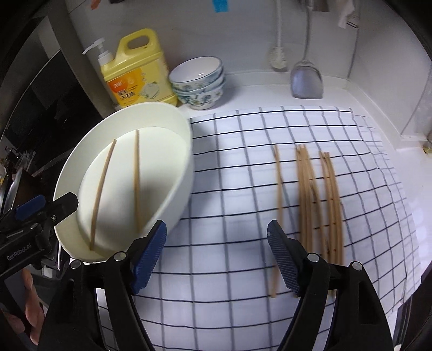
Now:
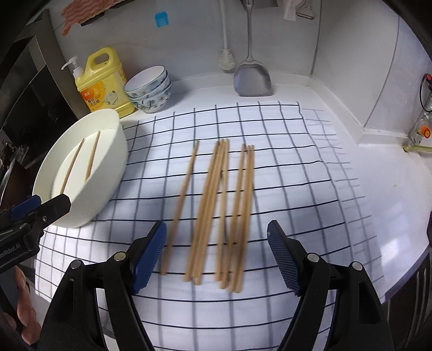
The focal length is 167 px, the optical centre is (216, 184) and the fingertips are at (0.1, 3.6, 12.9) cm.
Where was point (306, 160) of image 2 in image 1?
[368, 167]
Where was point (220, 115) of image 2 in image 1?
[289, 118]
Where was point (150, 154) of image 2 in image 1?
[222, 159]
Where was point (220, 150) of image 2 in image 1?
[303, 157]
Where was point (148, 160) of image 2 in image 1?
[222, 167]
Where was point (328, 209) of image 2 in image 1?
[389, 211]
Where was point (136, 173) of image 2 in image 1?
[211, 183]
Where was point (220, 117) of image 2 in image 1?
[289, 120]
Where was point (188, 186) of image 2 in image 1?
[282, 197]
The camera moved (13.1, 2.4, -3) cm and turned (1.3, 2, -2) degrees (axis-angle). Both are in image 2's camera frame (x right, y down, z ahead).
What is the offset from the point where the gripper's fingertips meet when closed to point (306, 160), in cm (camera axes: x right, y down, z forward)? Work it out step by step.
Match in image 1: (368, 167)
Lens distortion: too large to triangulate
Estimated depth ~ 26.2 cm
Right of the camera ~ 15.9 cm
Down from the camera ~ -4.2 cm
From the fingertips = (right, down, depth) - fingertips = (15.9, -4.2, 26.2) - (0.1, 3.6, 12.9) = (15.8, -7.8, 13.3) cm
Would the fingertips close on that exact spot? no
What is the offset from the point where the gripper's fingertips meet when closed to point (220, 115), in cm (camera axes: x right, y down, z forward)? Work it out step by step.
Match in image 1: (289, 118)
Lens distortion: too large to triangulate
Estimated depth ~ 32.9 cm
Right of the camera ~ 0.8 cm
Down from the camera ~ -14.4 cm
From the fingertips = (right, down, depth) - fingertips = (0.8, -14.4, 32.9) - (0.1, 3.6, 12.9) = (0.7, -18.0, 20.0) cm
Would the fingertips close on that exact spot? no
